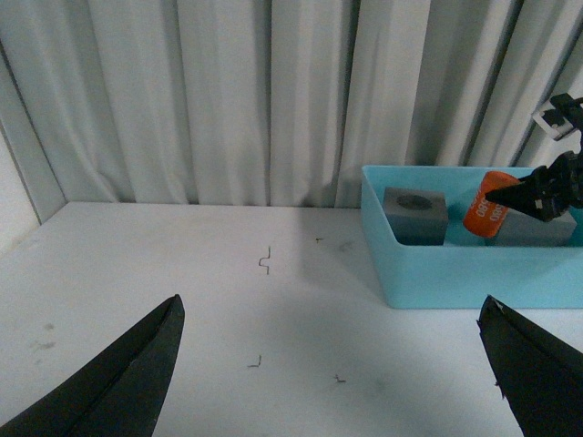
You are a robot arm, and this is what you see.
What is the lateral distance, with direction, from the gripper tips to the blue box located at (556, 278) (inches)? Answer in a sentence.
I need to move sideways to line up with the blue box located at (556, 278), and the move is 11.9 inches right.

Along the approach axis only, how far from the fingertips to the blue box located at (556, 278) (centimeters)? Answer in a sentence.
The approach depth from the fingertips to the blue box located at (556, 278) is about 25.7 centimeters.

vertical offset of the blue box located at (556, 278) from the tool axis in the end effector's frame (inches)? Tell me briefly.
Shift 7.8 inches down.

